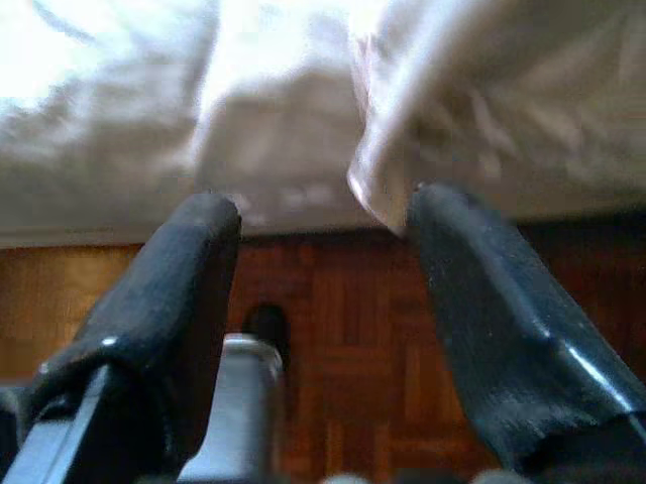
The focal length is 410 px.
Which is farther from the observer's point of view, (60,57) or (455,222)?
(60,57)

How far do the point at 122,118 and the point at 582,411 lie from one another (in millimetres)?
258

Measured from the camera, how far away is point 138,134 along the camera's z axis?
244 mm

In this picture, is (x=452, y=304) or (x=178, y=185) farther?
(x=178, y=185)

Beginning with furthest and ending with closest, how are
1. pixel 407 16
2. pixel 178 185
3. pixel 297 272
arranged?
pixel 297 272, pixel 178 185, pixel 407 16

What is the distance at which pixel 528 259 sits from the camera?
6.5 cm

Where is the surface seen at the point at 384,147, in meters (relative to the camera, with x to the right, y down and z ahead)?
(0.025, -0.037, 0.164)

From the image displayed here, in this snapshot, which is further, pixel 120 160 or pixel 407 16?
pixel 120 160

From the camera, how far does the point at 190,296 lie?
0.202 feet

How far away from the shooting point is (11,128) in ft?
0.794

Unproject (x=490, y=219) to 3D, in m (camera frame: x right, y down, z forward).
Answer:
(0.031, -0.004, 0.074)

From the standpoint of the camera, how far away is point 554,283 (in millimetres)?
62

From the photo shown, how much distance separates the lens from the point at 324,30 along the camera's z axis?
21.5 cm

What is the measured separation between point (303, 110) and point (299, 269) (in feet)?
1.685

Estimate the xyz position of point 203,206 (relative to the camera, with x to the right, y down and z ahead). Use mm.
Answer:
(-24, -7, 83)

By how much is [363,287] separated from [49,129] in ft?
1.831

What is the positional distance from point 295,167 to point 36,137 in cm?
15.7

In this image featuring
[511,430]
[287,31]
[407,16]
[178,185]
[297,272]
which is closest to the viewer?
[511,430]

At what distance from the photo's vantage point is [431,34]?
128 millimetres

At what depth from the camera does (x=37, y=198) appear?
0.290m

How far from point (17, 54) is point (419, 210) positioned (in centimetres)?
25.9

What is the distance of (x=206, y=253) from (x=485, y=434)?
0.055 meters

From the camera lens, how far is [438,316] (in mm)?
83
